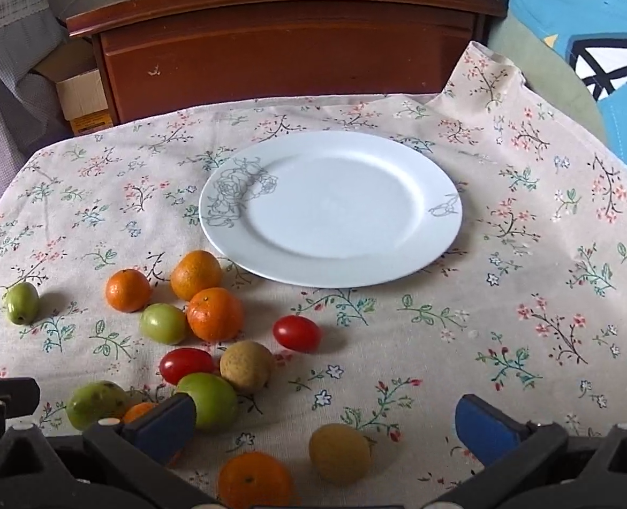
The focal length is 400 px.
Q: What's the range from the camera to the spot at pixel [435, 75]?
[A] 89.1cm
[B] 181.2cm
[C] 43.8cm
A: C
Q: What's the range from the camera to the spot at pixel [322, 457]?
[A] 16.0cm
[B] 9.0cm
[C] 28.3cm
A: A
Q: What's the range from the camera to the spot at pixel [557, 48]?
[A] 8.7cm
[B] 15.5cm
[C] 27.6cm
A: C
